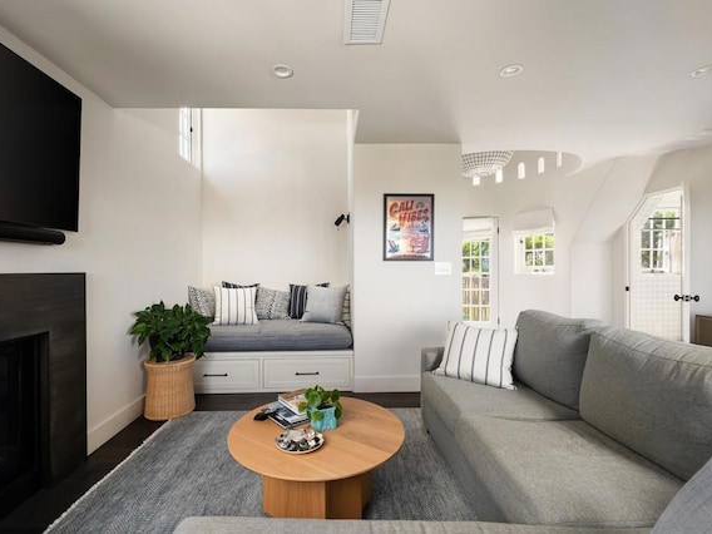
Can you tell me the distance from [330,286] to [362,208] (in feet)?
4.54

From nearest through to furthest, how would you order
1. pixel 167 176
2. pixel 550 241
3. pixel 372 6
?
1. pixel 372 6
2. pixel 167 176
3. pixel 550 241

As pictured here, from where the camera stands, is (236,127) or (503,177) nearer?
(236,127)

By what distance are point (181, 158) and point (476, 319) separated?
4.94m

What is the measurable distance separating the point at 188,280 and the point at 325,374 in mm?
1842

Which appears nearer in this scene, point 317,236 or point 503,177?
point 317,236

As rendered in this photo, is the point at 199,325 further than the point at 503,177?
No

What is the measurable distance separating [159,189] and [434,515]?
3218mm

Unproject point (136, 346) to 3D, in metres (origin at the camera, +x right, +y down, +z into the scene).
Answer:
(-1.74, 0.63, 2.68)

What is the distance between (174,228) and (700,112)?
15.1ft

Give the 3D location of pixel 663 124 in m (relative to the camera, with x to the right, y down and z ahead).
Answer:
(2.58, -1.19, 2.86)

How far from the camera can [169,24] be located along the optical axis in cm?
157

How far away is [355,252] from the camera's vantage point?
127 inches

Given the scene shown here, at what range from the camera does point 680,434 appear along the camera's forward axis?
3.85 ft

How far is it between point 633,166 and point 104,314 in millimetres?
5494

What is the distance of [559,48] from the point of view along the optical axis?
1.79m

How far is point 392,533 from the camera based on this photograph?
891mm

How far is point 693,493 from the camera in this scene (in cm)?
72

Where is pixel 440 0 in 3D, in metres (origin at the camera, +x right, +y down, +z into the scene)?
(0.36, -1.13, 1.44)

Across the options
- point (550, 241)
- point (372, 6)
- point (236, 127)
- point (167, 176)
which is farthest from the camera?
point (550, 241)

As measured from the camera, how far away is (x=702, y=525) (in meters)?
0.65

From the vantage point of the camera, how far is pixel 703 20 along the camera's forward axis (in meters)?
1.61

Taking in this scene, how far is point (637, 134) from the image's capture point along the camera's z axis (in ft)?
10.2
